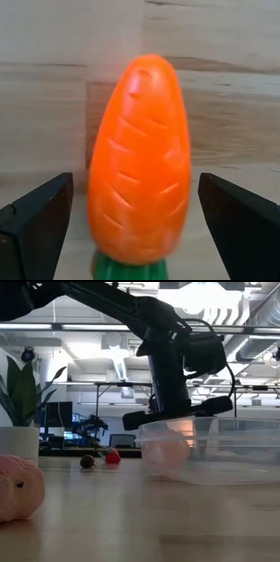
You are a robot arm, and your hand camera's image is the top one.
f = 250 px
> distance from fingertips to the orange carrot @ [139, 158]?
3.5cm.
